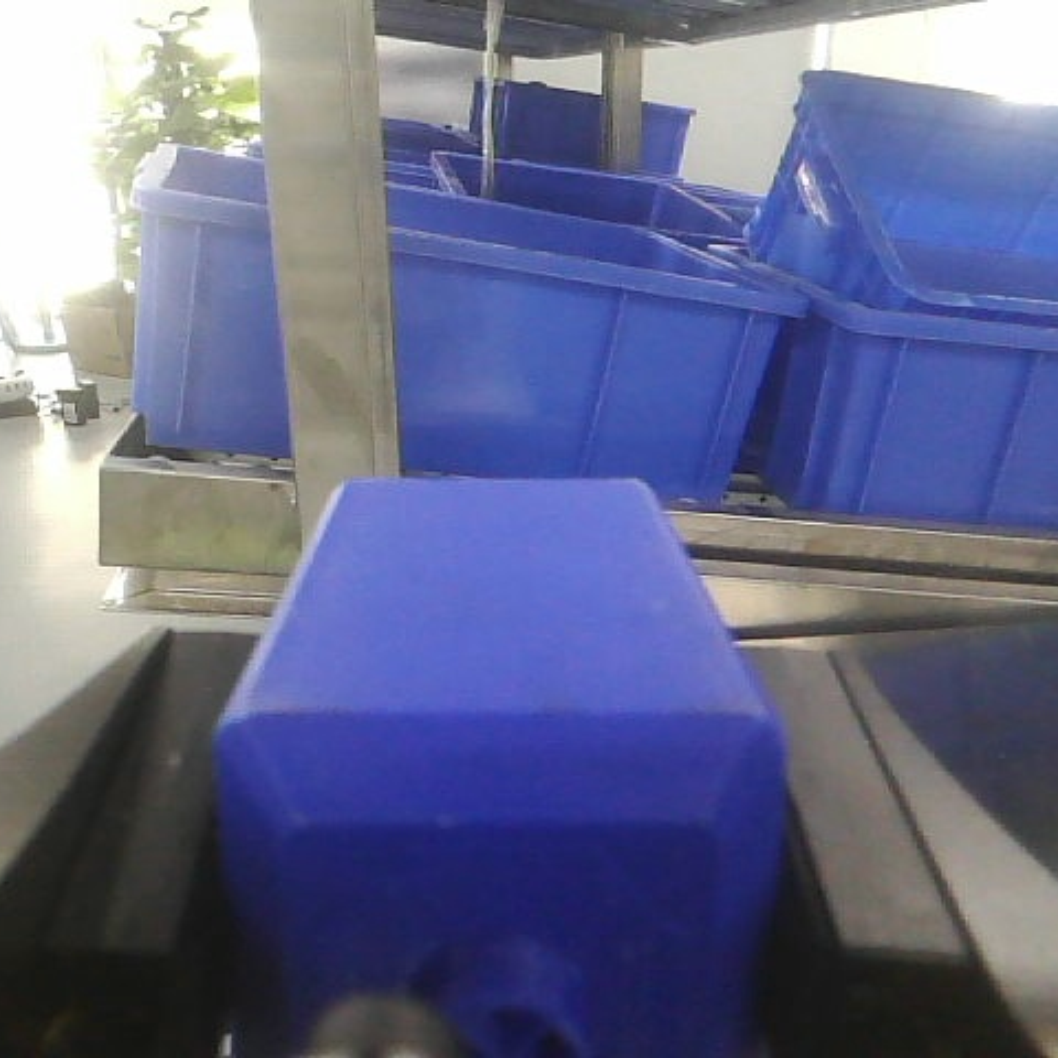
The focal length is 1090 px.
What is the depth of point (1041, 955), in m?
0.069
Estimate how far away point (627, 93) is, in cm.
133.6
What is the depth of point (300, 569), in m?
0.110
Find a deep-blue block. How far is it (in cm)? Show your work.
Location: (501, 737)
Edges: (219, 768), (783, 768)
Size in pixels = 783 - 219 = 564 px
Physical size ≈ 4.1 cm
Depth = focal length · physical size / size in pixels = 1090 · 4.1 / 564 = 7.9 cm
